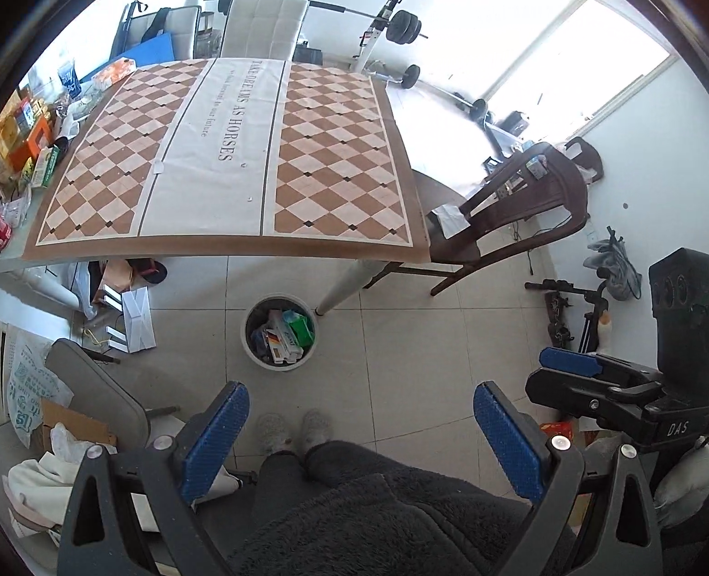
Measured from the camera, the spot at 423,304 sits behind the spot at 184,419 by 0.54 metres.
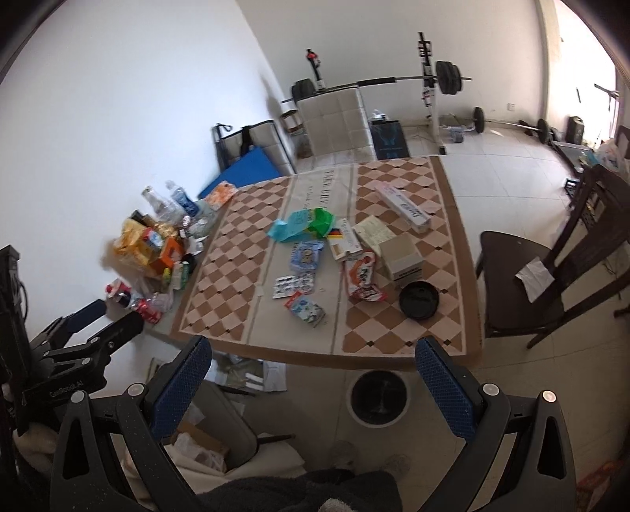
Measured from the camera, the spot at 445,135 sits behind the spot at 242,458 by 1.28 metres.
